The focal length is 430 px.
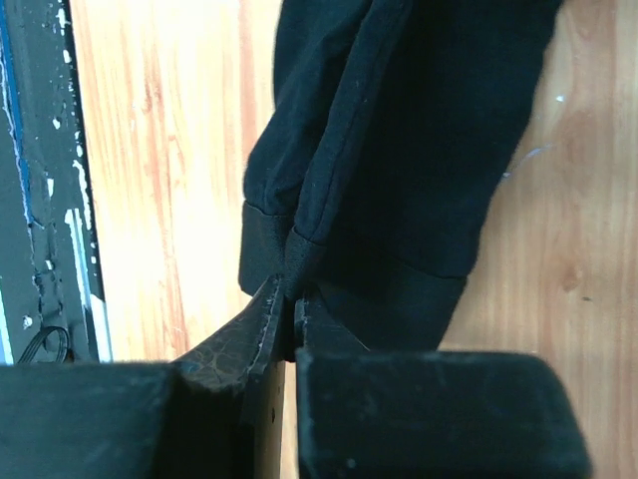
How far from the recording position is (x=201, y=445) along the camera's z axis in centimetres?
4.7

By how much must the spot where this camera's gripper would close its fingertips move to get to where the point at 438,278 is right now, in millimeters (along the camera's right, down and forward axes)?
(52, -3, 6)

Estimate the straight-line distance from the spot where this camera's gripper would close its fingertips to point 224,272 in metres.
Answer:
0.09

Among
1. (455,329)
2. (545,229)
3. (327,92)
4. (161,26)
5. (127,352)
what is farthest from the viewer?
(127,352)

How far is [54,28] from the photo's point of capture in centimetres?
26.3

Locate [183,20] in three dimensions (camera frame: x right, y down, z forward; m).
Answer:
(-0.069, -0.112, 0.216)

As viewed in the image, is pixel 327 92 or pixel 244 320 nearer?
pixel 244 320

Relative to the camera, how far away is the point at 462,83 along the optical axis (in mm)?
144

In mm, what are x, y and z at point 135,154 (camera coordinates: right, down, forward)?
(-107, -50, 245)

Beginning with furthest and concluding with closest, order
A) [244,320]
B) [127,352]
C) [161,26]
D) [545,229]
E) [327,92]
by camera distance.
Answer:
[127,352], [161,26], [545,229], [327,92], [244,320]

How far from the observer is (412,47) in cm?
14.4

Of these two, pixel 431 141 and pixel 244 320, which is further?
pixel 431 141

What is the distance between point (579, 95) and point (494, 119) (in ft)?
0.10

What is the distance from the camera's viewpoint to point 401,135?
146 millimetres

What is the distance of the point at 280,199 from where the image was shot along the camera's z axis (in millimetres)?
144

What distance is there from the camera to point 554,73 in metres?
0.15

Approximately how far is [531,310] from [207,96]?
17.8cm

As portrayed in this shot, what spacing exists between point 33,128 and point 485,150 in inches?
11.54

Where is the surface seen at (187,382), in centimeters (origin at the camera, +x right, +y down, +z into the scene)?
(-1.3, 1.4, 4.1)

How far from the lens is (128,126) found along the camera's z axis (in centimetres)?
24.5

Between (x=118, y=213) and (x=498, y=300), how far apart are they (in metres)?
0.22

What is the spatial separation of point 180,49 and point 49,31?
0.376ft

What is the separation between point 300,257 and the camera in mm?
137

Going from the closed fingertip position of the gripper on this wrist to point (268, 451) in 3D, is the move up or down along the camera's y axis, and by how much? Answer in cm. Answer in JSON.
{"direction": "down", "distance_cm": 2.4}

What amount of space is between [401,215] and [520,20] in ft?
0.25

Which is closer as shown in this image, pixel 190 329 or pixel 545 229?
pixel 545 229

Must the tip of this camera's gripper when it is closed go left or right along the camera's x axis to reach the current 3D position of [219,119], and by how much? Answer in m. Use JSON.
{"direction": "left", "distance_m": 0.041}
